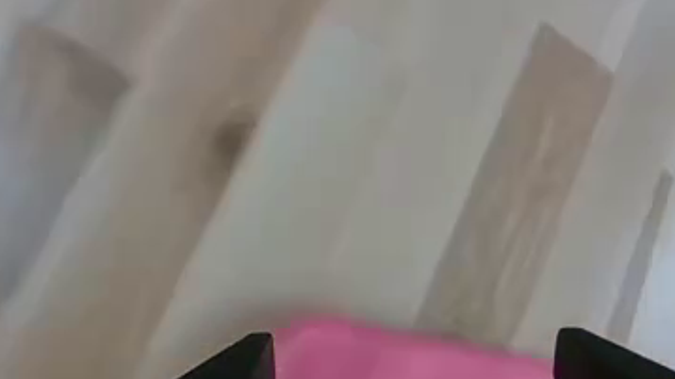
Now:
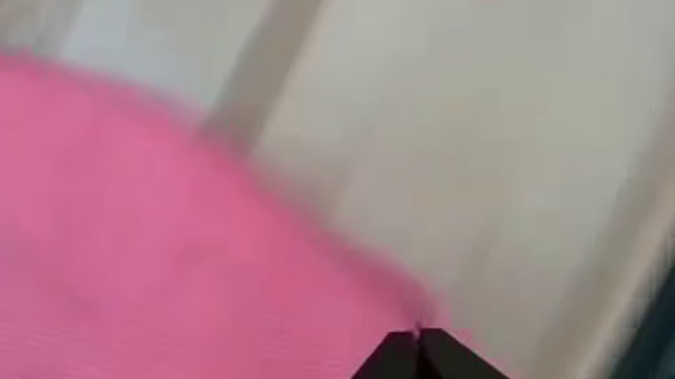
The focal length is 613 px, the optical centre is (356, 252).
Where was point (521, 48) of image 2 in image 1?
out of view
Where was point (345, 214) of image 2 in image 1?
out of view
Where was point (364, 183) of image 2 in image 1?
out of view
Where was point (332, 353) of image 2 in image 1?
out of view
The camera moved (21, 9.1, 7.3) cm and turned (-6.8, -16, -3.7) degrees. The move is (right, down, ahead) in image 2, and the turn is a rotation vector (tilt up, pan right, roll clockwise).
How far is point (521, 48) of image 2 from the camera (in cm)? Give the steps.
Match in image 1: out of view, so can't triangulate
Depth ≈ 18.0 cm
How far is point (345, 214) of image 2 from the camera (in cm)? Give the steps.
Match in image 1: out of view, so can't triangulate
Depth ≈ 17.9 cm
